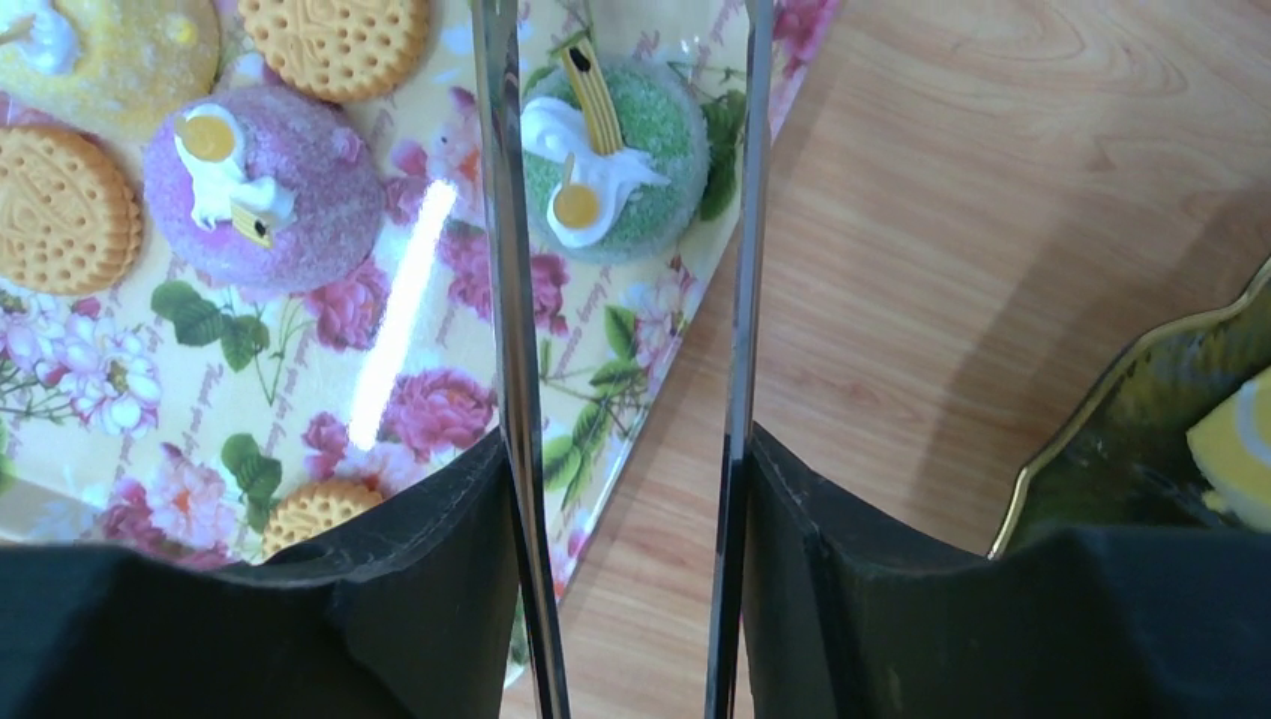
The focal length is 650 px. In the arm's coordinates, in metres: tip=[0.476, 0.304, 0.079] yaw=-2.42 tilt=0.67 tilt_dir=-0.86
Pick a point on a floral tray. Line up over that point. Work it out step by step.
Floral tray: at (200, 396)
Where the gripper would land: (610, 380)
Offset right in the image ≈ -0.131 m
Offset up in the image ≈ -0.005 m
Image right, in the arm's axes = (cos(yaw), sin(yaw)) = (cos(-2.42), sin(-2.42)) = (-0.751, -0.661)
Image up, in the arm's axes = (-sin(yaw), cos(yaw)) = (0.661, -0.751)
Move = offset right × image right + offset up × image up = -0.131 × (-0.751, -0.661) + (-0.005) × (0.661, -0.751) = (0.095, 0.090) m
Goal = tip + move = (0.476, 0.304) + (0.095, 0.090) = (0.571, 0.394) m
Length of the move = √(0.095² + 0.090²) = 0.131 m
Already lined up (within 0.02 m)? 0.131 ≥ 0.02, so no
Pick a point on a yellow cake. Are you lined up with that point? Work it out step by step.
Yellow cake: at (108, 60)
Where the gripper would land: (610, 380)
Offset right in the image ≈ -0.119 m
Offset up in the image ≈ 0.087 m
Image right, in the arm's axes = (cos(yaw), sin(yaw)) = (cos(-2.42), sin(-2.42)) = (-0.751, -0.661)
Image up, in the arm's axes = (-sin(yaw), cos(yaw)) = (0.661, -0.751)
Move = offset right × image right + offset up × image up = -0.119 × (-0.751, -0.661) + 0.087 × (0.661, -0.751) = (0.147, 0.013) m
Goal = tip + move = (0.476, 0.304) + (0.147, 0.013) = (0.623, 0.317) m
Length of the move = √(0.147² + 0.013²) = 0.148 m
Lined up (within 0.02 m)? 0.148 ≥ 0.02, so no
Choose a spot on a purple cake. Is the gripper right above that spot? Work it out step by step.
Purple cake: at (302, 149)
Where the gripper would land: (610, 380)
Offset right in the image ≈ -0.075 m
Offset up in the image ≈ 0.066 m
Image right, in the arm's axes = (cos(yaw), sin(yaw)) = (cos(-2.42), sin(-2.42)) = (-0.751, -0.661)
Image up, in the arm's axes = (-sin(yaw), cos(yaw)) = (0.661, -0.751)
Move = offset right × image right + offset up × image up = -0.075 × (-0.751, -0.661) + 0.066 × (0.661, -0.751) = (0.100, 0.000) m
Goal = tip + move = (0.476, 0.304) + (0.100, 0.000) = (0.576, 0.304) m
Length of the move = √(0.100² + 0.000²) = 0.100 m
Lined up (within 0.02 m)? 0.100 ≥ 0.02, so no
